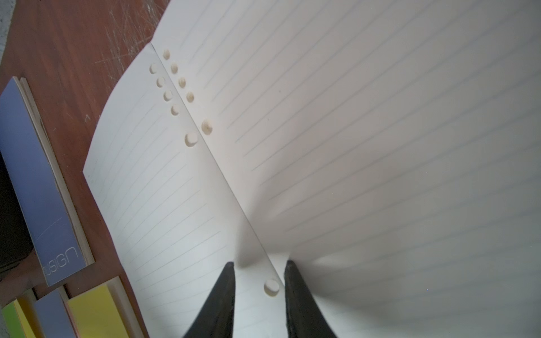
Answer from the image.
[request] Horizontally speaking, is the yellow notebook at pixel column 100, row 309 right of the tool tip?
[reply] nope
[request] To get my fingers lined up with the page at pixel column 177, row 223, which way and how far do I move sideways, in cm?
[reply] Maybe 5.5 centimetres to the left.
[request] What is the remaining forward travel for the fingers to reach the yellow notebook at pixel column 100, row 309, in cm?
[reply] Around 5.1 centimetres to go.
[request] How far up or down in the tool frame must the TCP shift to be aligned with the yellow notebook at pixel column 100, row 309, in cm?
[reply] You'd move 12.5 centimetres down.
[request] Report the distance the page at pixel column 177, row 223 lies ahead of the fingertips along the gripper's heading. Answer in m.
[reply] Around 0.030 metres to go.
